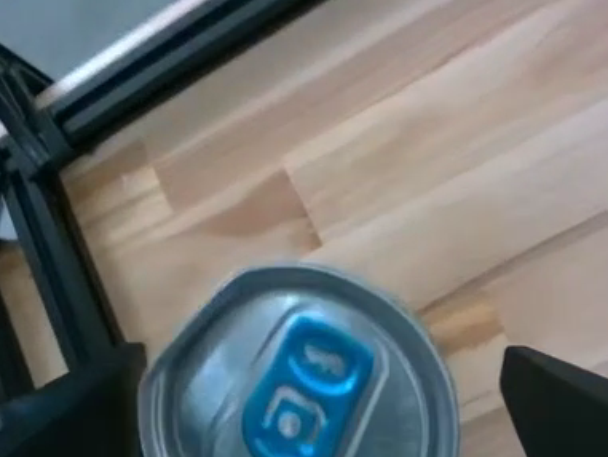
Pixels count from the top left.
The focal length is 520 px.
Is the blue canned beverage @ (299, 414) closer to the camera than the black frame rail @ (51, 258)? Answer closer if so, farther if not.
closer
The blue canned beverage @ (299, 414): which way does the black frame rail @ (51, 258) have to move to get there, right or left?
right
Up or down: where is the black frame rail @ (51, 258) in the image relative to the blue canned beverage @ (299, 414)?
up
